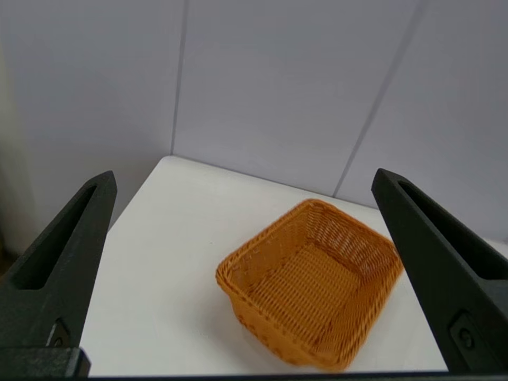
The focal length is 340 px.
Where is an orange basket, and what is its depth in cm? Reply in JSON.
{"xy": [307, 278], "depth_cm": 59.4}
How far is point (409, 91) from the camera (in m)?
0.636
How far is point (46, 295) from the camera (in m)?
0.071
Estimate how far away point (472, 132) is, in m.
0.660
